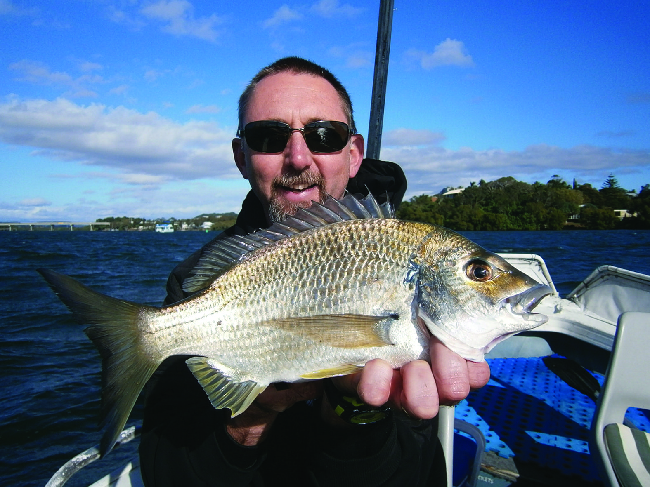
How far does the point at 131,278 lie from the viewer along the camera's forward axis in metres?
18.8

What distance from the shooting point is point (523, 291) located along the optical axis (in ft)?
5.14

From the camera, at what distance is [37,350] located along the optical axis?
28.7ft

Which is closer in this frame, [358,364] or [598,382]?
[358,364]

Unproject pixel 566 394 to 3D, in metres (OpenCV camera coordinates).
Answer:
(2.76, 1.73, 4.60)

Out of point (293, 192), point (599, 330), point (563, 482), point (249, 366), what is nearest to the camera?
point (249, 366)

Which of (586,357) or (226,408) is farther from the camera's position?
(586,357)

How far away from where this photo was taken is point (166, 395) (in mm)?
2477

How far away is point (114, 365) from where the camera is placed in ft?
5.79

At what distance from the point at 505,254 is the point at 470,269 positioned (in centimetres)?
370

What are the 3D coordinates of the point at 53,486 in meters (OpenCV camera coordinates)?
(-1.52, 1.36, 2.25)

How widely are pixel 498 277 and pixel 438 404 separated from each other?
0.55 m

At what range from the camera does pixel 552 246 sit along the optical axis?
31.0m

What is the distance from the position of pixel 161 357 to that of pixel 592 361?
14.7 feet

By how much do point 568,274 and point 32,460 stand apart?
57.4ft

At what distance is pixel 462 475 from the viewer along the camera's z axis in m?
3.31

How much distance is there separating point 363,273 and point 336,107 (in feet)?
5.32

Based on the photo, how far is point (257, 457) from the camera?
204 centimetres

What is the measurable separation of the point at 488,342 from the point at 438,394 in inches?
11.0

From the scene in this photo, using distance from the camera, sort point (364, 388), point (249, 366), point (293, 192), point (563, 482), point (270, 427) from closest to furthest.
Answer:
1. point (364, 388)
2. point (249, 366)
3. point (270, 427)
4. point (293, 192)
5. point (563, 482)

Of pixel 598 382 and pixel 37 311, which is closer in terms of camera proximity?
pixel 598 382

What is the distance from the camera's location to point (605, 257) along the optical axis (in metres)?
22.9

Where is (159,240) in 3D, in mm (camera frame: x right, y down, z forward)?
(-27398, -545, 66438)
